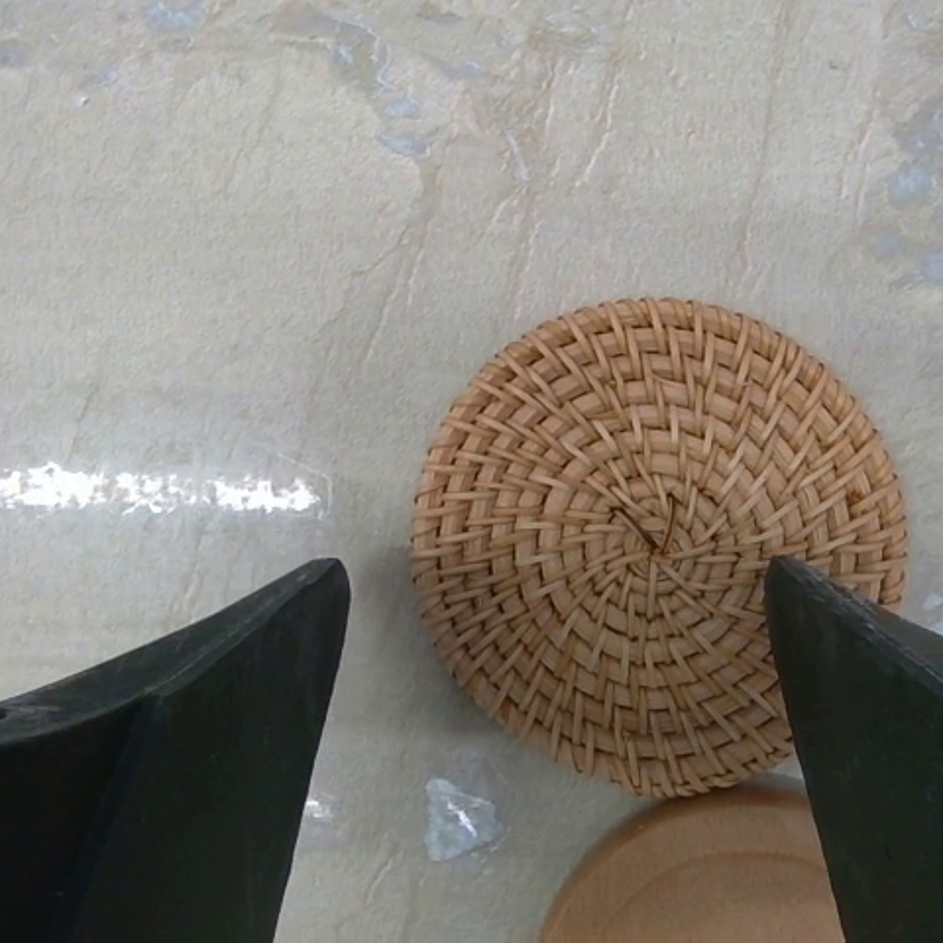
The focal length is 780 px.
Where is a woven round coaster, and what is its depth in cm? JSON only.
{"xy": [621, 470], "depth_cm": 15.5}
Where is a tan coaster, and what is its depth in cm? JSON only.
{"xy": [718, 869], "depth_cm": 15.6}
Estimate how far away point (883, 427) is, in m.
0.16
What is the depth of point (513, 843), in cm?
16.1
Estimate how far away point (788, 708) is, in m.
0.14
